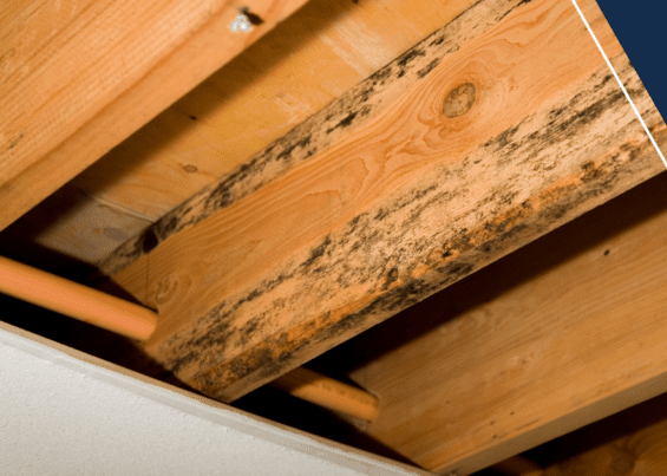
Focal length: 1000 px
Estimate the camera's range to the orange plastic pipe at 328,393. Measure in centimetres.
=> Estimated at 99.8 centimetres.
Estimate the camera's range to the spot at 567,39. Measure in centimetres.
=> Estimated at 70.6 centimetres.
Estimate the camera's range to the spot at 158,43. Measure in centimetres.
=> Estimated at 67.4 centimetres.
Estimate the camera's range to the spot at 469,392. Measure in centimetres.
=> Estimated at 99.0 centimetres.
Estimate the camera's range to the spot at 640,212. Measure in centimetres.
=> Estimated at 92.9 centimetres.
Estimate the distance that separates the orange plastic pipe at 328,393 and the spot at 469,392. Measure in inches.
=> About 5.5 inches, straight-line.
